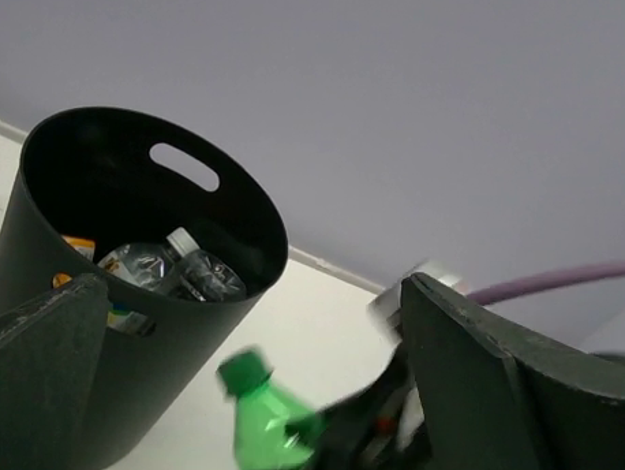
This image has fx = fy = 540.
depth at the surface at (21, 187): 11.5 inches
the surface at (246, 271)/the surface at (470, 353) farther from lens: the surface at (246, 271)
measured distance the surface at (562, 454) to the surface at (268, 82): 27.0 inches
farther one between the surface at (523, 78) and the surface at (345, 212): the surface at (345, 212)
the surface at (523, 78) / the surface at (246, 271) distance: 20.2 inches
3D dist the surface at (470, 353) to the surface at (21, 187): 10.9 inches
